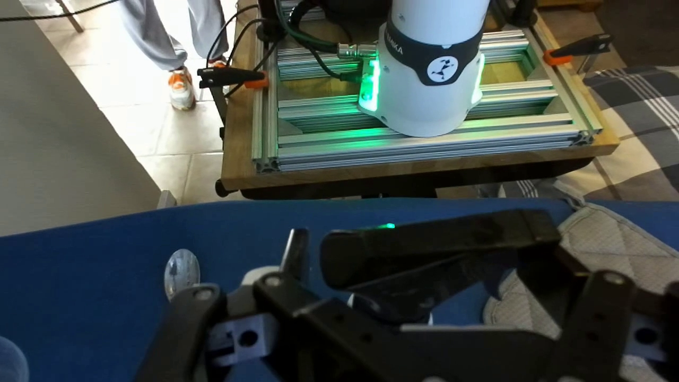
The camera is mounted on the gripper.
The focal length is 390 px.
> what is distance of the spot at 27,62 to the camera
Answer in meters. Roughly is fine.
around 0.82 m
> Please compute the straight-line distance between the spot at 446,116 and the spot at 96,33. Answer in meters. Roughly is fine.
around 2.28 m
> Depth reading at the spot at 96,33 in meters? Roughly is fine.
around 2.11 m
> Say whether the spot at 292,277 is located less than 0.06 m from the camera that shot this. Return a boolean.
false
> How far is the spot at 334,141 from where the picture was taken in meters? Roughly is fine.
around 0.57 m
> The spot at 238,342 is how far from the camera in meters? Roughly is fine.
around 0.11 m
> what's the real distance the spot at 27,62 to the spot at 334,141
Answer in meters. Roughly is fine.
around 0.73 m
